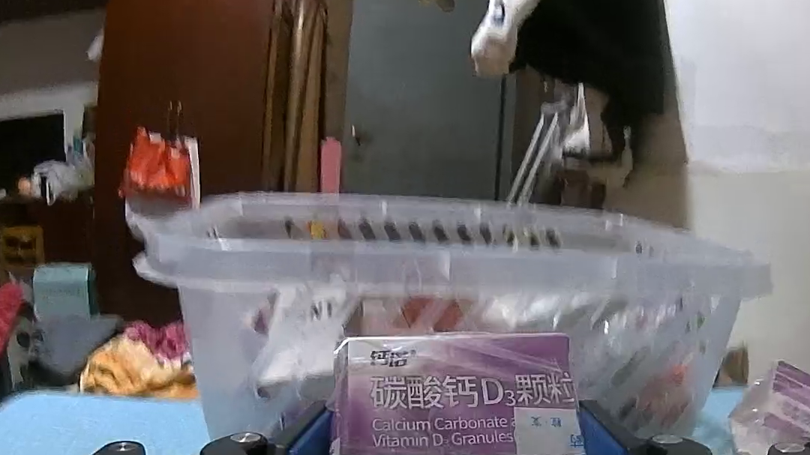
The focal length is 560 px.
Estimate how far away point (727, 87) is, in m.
1.031
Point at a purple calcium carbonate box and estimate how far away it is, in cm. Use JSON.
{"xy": [427, 396], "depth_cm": 13.6}
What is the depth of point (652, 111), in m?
1.250
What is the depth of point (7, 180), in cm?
214.0
